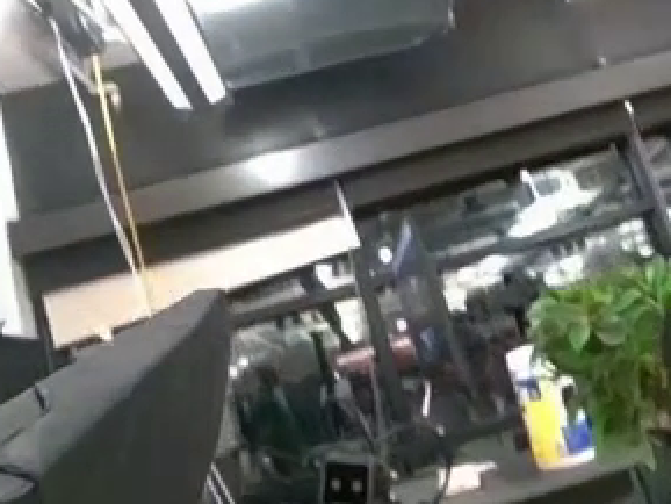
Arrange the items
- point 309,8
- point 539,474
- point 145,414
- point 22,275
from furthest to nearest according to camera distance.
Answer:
point 22,275 → point 309,8 → point 539,474 → point 145,414

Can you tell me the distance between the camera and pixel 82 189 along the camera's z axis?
374.9 centimetres

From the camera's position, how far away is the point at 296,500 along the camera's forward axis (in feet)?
2.220

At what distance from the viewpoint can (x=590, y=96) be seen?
3670 mm

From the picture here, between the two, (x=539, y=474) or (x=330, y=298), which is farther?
(x=330, y=298)

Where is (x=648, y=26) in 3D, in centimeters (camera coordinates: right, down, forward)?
(162.9, -116.7, 372.4)

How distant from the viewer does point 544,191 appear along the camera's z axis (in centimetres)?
378.3

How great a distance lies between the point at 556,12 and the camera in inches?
148.07

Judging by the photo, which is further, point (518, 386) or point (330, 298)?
point (330, 298)

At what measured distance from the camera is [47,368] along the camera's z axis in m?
3.115

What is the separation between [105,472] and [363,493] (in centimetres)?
63.1

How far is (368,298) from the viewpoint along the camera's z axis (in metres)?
3.752

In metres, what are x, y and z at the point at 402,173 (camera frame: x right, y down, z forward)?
(0.345, -0.400, 3.764)

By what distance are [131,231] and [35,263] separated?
47.6cm

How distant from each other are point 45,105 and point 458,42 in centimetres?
210.2

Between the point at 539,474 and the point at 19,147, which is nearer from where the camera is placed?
the point at 539,474

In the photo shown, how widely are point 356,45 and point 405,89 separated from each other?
0.465m

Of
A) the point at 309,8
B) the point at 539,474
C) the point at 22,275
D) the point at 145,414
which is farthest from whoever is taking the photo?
the point at 22,275

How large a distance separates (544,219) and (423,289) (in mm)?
715

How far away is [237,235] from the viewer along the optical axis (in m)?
3.765

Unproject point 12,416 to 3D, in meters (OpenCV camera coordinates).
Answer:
(-0.029, 0.015, 0.072)

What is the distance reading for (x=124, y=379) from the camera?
0.079m

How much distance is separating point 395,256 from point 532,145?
0.887 metres
